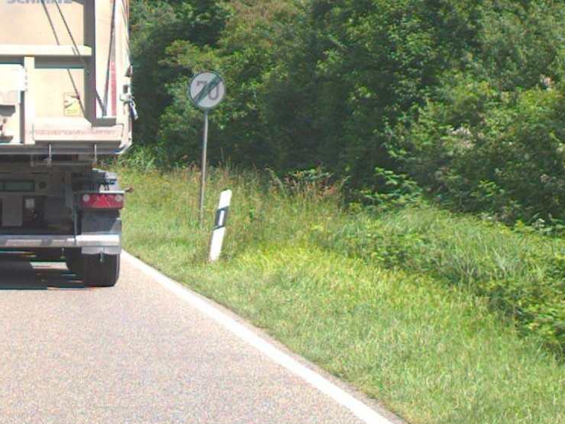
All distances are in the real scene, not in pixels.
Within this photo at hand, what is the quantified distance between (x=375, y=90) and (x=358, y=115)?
6.17ft

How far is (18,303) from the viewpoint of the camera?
2502 centimetres

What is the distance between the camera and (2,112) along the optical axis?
2524 centimetres

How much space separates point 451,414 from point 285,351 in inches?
183

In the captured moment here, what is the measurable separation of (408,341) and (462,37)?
23.4m

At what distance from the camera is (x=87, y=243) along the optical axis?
1031 inches

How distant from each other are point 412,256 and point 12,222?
4702mm

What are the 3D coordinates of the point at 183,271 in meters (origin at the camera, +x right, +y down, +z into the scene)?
(-1.16, 0.69, 30.92)

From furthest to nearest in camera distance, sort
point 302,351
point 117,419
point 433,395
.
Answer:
1. point 302,351
2. point 433,395
3. point 117,419

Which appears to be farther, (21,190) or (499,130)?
(499,130)

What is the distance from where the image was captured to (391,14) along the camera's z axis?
154 ft

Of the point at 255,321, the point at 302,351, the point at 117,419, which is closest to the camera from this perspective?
the point at 117,419

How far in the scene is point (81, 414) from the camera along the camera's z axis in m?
14.9

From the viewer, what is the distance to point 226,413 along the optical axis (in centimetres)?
1499

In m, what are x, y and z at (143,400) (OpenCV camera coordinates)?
(-0.82, 1.11, 15.61)

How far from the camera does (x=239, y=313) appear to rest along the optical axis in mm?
23829

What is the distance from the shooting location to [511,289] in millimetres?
20994

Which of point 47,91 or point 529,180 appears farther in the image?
point 529,180

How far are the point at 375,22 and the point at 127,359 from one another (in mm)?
29507

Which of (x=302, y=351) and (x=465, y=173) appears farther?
(x=465, y=173)

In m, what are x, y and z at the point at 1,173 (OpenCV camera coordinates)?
(-2.77, -0.38, 25.93)

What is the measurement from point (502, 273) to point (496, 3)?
1814 centimetres

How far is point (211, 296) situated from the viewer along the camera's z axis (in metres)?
26.5
